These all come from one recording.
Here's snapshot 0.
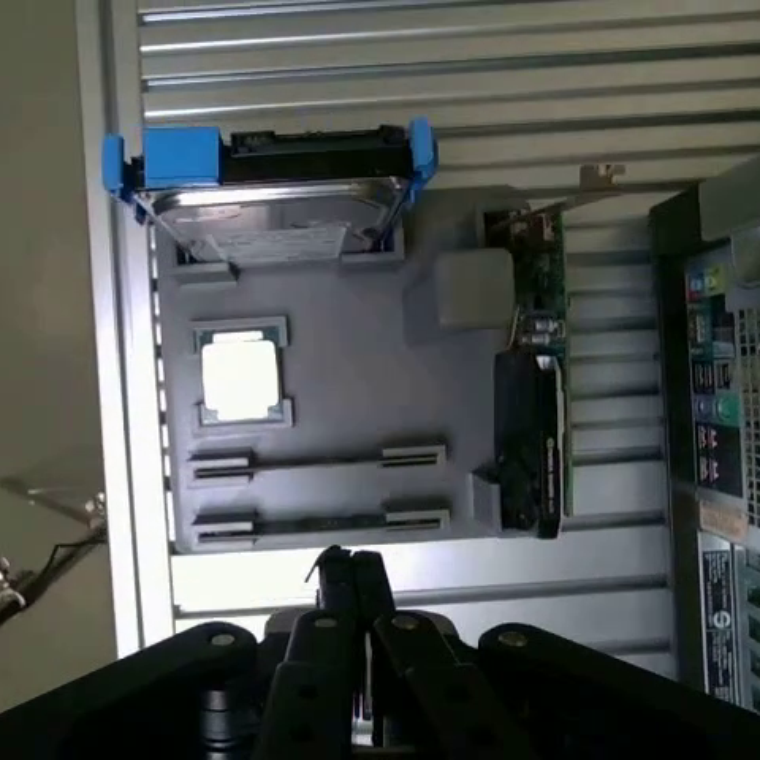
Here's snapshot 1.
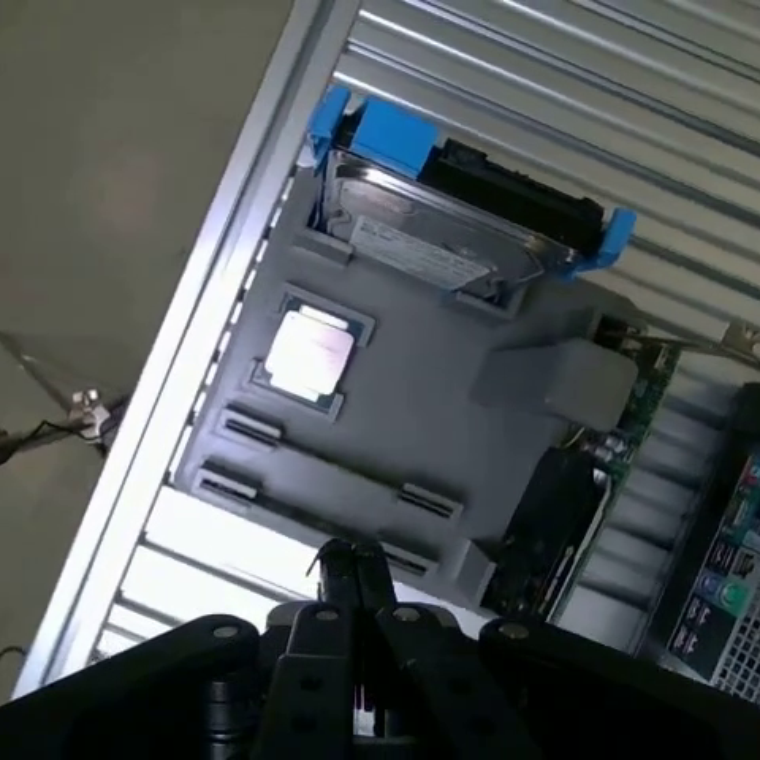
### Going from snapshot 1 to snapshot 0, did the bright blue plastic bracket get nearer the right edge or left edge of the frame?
Left edge

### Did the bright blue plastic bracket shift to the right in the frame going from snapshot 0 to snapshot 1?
Yes

